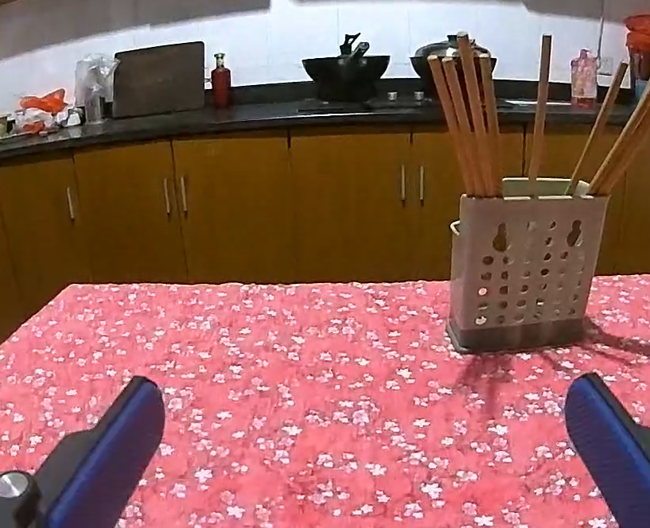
Does the camera see the point at (521,14) from a shorter distance than the point at (239,331)? Write 1 for yes and 0 for no. Answer: 0
Estimate depth: the point at (407,210). A rough figure will do. Answer: 155 cm
How far apart are the point at (407,210) and the point at (239,331) in real space, point to point? A rough figure will do. Answer: 115 cm
I'd like to know how much farther the point at (165,98) is than the point at (87,317) from where the camera is. A rough figure will do. Answer: 140 cm
What's the depth of the point at (316,405) in this frame? A rough figure will do. Answer: 37 cm
How far does the camera sit from the point at (593,21)? A rough figure will do. Answer: 181 cm
Find the real distance, not the image one, between the point at (165,98) and the point at (87,317). A rough figure will do. Answer: 164 cm
In the actual world, the point at (316,405) is how far from the point at (521,14)? A rough figure will do. Answer: 207 cm
